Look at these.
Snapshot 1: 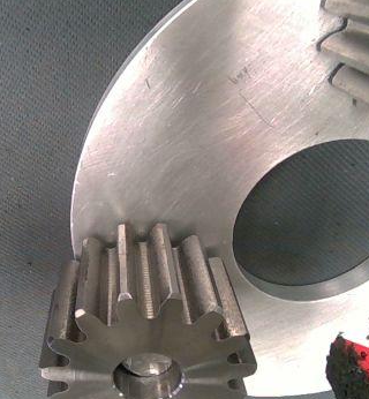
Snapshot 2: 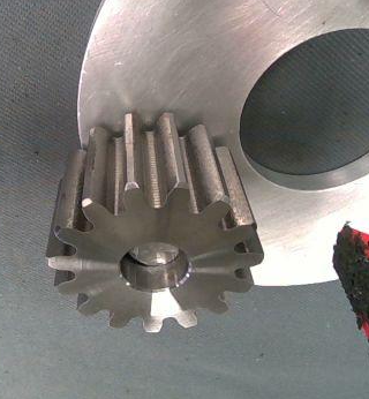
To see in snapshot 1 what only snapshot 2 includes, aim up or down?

down

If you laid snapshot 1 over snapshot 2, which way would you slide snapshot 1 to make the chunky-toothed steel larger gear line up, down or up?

up

